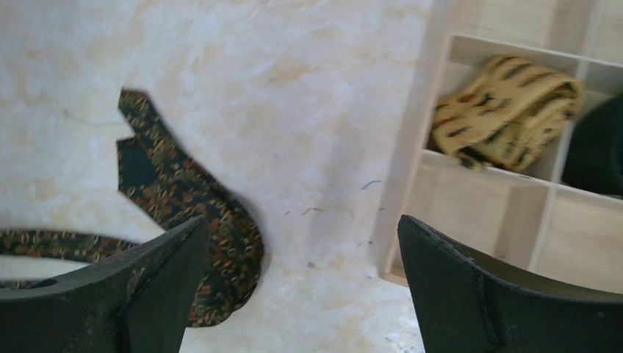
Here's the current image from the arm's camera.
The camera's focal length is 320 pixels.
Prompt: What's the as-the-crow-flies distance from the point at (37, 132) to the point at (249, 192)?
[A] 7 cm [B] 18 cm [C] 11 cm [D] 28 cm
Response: D

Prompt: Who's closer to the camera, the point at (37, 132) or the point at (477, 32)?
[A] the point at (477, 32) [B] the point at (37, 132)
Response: A

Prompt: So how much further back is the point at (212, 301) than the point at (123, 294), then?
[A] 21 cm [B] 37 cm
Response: A

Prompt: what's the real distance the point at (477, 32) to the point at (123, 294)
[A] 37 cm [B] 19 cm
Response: A

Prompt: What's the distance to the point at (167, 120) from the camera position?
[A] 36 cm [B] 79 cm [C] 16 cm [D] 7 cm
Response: A

